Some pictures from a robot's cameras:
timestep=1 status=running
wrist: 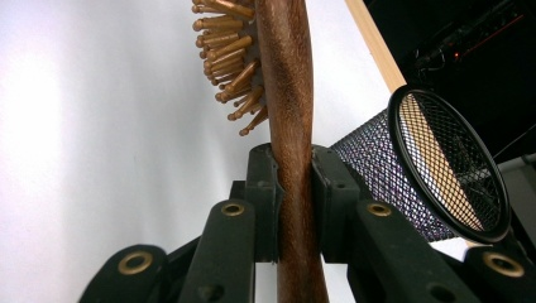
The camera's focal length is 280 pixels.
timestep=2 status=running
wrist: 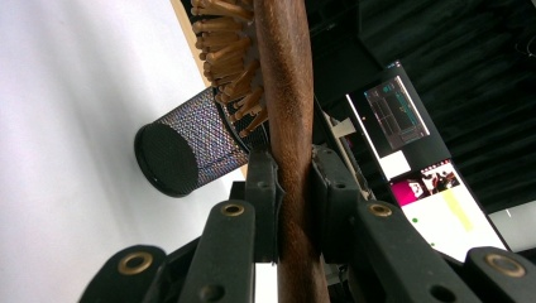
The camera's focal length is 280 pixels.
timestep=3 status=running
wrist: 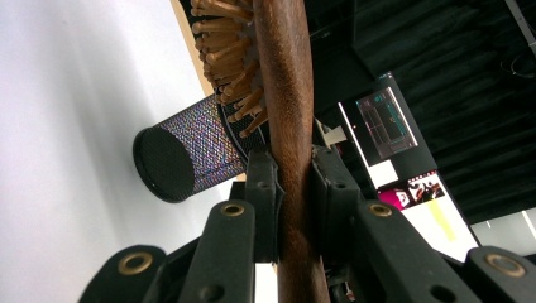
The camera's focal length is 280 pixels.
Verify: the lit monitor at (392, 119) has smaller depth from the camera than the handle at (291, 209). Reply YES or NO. NO
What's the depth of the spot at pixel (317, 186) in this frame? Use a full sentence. From the lens, the spot at pixel (317, 186) is about 8.3 centimeters away.
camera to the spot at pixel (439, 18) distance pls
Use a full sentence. The photo places the spot at pixel (439, 18) at a depth of 179.8 centimeters.
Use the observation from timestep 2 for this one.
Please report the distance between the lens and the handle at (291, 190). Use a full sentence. From the look of it, the handle at (291, 190) is 8.7 centimeters from the camera.
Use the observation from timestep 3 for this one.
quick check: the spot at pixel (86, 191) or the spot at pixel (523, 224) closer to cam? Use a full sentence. Checking the spot at pixel (86, 191) against the spot at pixel (523, 224), the one with less depth is the spot at pixel (86, 191).
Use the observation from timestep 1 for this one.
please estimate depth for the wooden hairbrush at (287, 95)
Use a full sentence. From the look of it, the wooden hairbrush at (287, 95) is 8.9 centimeters from the camera.
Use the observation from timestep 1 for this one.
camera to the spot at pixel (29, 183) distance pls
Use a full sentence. From the look of it, the spot at pixel (29, 183) is 13.2 centimeters from the camera.
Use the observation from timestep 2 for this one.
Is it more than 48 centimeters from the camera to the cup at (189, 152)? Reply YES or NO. NO
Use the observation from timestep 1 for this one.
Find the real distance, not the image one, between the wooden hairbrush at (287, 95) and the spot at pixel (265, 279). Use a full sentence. The distance of the wooden hairbrush at (287, 95) from the spot at pixel (265, 279) is about 12.5 centimeters.
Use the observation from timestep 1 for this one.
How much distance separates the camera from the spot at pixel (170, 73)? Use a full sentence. The photo places the spot at pixel (170, 73) at a depth of 19.9 centimeters.
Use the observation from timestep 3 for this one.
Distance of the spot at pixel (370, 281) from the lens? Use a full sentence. The spot at pixel (370, 281) appears at a camera distance of 6.3 centimeters.
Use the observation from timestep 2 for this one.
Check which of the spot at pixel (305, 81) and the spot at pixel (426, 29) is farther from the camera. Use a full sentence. Comparing the spot at pixel (426, 29) and the spot at pixel (305, 81), the more distant object is the spot at pixel (426, 29).
